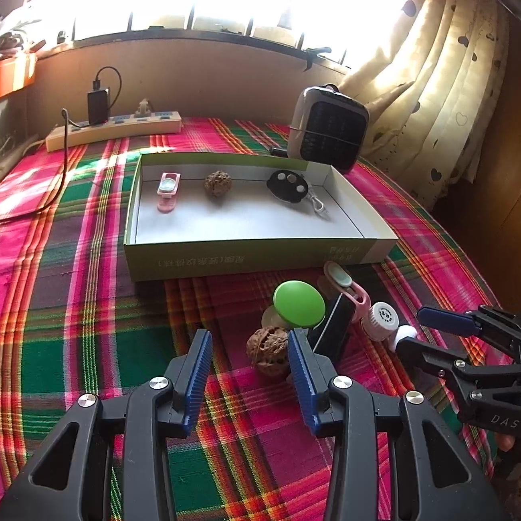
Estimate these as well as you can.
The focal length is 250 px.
Rotating the image by a full turn, which half holds the pink clip, left or right?
left
Pick the item nearer the photo's right edge: the green disc or the power strip?
the green disc
Would the green disc need a longer hook than the walnut to pull it in to the camera?
no
Which side of the black key fob is the power strip on, left or right?
left
Suppose you list the objects from nearest to farthest relative to the camera. Is the power strip listed later than the green disc?
yes
If the pink clip is ranked as more distant from the camera than the power strip, is that ranking wrong or correct?
wrong
